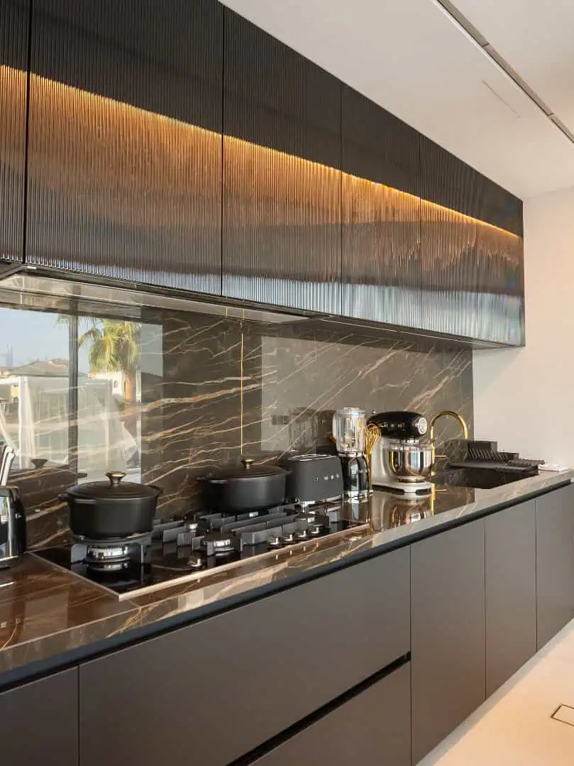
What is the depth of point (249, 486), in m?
1.902
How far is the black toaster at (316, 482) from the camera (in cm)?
214.5
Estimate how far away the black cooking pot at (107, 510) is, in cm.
144.0
